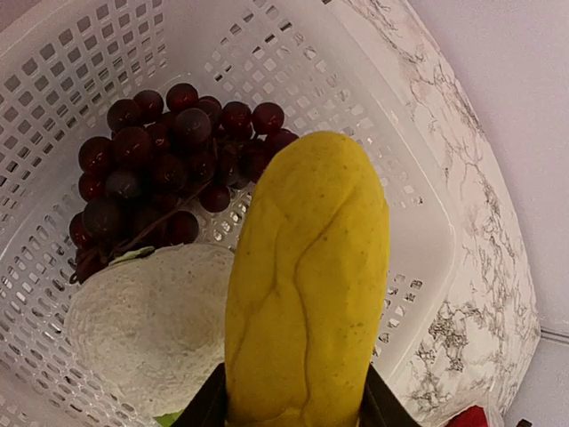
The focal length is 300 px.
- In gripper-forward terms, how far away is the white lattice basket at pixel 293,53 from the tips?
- Approximately 11.2 cm
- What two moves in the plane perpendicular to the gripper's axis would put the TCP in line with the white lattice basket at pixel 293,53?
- 0.1 cm to the right and 10.8 cm up
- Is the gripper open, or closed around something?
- The gripper is closed around a long yellow object.
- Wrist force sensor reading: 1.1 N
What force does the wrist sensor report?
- The wrist sensor reports a force of 1.1 N.
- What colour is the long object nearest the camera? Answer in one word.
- Yellow
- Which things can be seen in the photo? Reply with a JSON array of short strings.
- ["long yellow object", "bunch of dark red grapes", "rounded white object", "white plastic basket", "marble-patterned surface", "red object at the edge", "black gripper fingers"]
